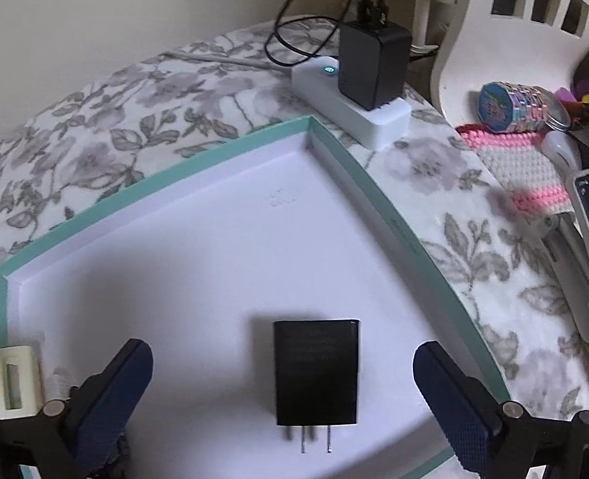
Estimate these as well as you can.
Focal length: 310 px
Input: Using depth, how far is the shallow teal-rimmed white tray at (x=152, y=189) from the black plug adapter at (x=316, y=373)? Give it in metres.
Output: 0.164 m
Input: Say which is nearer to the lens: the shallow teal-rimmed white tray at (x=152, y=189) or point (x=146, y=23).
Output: the shallow teal-rimmed white tray at (x=152, y=189)
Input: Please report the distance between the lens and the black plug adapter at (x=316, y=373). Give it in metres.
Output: 0.133 m
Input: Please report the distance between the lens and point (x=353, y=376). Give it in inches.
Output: 5.2 in
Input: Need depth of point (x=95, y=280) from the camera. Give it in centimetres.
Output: 19.1 cm
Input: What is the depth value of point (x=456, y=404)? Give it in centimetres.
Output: 7.2 cm
